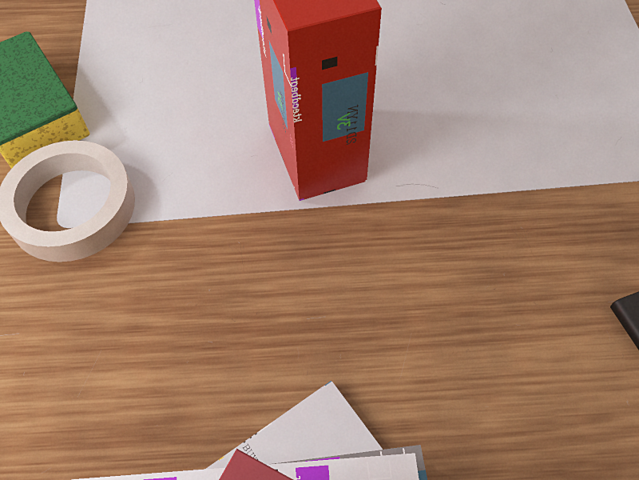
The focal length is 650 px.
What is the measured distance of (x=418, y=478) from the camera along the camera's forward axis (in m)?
0.374

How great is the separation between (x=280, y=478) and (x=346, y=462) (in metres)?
0.092

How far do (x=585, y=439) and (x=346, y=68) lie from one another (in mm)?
295

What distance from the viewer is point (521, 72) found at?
0.606 m

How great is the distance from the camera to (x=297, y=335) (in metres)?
0.475

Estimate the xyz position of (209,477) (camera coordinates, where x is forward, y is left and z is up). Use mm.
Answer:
(376, 64, -138)

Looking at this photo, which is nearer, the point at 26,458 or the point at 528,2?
the point at 26,458

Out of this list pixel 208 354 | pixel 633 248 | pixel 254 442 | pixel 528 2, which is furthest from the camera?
pixel 528 2

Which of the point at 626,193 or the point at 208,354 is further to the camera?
the point at 626,193

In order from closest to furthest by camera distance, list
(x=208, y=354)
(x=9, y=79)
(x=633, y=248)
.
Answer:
(x=208, y=354)
(x=633, y=248)
(x=9, y=79)

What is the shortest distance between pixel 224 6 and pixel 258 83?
0.377ft

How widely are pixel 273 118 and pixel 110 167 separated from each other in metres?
0.139

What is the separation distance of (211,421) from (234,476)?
0.152 m

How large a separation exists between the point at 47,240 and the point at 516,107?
0.414 meters

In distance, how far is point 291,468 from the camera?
1.240ft

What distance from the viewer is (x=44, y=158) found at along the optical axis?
0.531m

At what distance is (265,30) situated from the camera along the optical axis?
1.481 ft

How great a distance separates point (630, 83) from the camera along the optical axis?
598 millimetres

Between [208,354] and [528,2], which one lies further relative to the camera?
[528,2]

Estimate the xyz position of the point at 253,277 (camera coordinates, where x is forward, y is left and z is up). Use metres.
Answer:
(0.500, 0.051, -0.029)

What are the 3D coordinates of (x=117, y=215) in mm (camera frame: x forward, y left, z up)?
(505, 158, 19)

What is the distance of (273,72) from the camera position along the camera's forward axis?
47.1 centimetres

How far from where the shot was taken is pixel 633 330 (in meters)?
0.462
